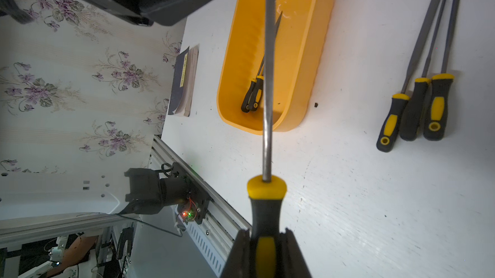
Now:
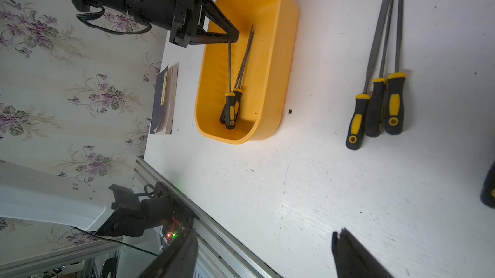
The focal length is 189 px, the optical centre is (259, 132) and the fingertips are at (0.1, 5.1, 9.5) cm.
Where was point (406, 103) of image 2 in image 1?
[451, 107]
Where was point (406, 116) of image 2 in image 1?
[449, 122]
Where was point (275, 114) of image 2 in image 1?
[300, 106]
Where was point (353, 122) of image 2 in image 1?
[387, 123]
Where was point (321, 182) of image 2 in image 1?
[345, 181]
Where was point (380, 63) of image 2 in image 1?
[424, 61]
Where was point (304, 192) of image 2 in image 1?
[324, 189]
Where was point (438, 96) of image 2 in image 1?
[490, 103]
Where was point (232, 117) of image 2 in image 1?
[253, 105]
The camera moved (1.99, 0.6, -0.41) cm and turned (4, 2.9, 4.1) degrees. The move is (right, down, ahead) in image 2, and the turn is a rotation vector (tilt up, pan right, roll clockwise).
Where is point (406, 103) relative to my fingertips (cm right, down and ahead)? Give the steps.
Match in image 1: (451, 107)
Lens distortion: small
With the camera's turn undone = (451, 107) rotated by (-4, -2.9, -4.1) degrees = (429, 109)
Disparity in x = 429 - 406 = 23 px
Pixels from centre = 429 - 259 = 170 px
Depth = (focal length * move right - pixels from centre * move ahead) / disparity = (189 * 1.99 - 170 * (-0.41)) / 23 = (376.11 - (-69.7)) / 23 = 445.81 / 23 = 19.4 cm
Right of the camera ≈ 15.1 cm
Down from the camera ≈ -2.8 cm
Offset = (right, down, depth) - fingertips = (15.1, -2.8, 19.4) - (0.1, 5.1, 9.5) = (15.0, -7.9, 9.9) cm
Between the fingers? no
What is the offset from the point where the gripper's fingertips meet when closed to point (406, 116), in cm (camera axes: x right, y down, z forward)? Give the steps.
Match in image 1: (449, 122)
Lens distortion: small
With the camera's turn undone = (449, 122) rotated by (-4, -2.9, -4.1) degrees = (429, 123)
Disparity in x = 429 - 406 = 23 px
Pixels from centre = 429 - 259 = 170 px
Depth = (focal length * move right - pixels from centre * move ahead) / disparity = (189 * 1.99 - 170 * (-0.41)) / 23 = (376.11 - (-69.7)) / 23 = 445.81 / 23 = 19.4 cm
Right of the camera = (x - centre x) * depth / focal length = (406 - 259) * 19.4 / 189 = 15.1 cm
Down from the camera = (y - centre y) * depth / focal length = (116 - 132) * 19.4 / 189 = -1.6 cm
Offset = (right, down, depth) - fingertips = (15.1, -1.6, 19.4) - (0.1, 5.1, 9.5) = (15.0, -6.7, 9.9) cm
Between the fingers? no
